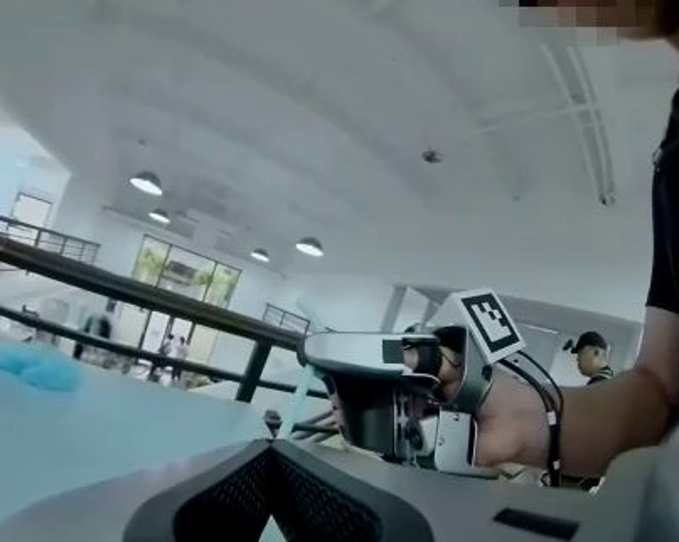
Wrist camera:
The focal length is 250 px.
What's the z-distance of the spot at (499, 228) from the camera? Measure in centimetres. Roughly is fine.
Approximately 359cm.
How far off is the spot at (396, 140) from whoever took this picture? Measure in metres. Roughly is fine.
Somewhere near 3.31m.
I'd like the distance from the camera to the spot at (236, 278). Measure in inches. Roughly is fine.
The spot at (236, 278) sits about 227in away.
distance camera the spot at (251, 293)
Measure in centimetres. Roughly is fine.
The depth is 588cm.
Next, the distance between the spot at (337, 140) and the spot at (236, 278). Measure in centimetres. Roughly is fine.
Straight line: 385cm.
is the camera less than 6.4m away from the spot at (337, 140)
Yes
